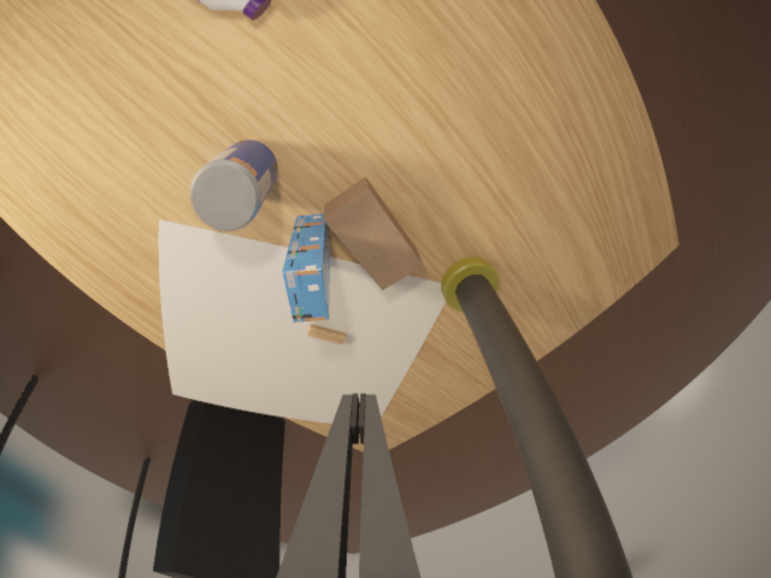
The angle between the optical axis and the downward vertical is 36 degrees.
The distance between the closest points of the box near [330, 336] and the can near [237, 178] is 218 mm.
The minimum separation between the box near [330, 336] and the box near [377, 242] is 126 mm.
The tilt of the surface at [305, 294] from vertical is 90 degrees.
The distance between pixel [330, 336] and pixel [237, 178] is 312 mm.
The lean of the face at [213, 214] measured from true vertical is 90 degrees.
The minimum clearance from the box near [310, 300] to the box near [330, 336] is 118 mm.
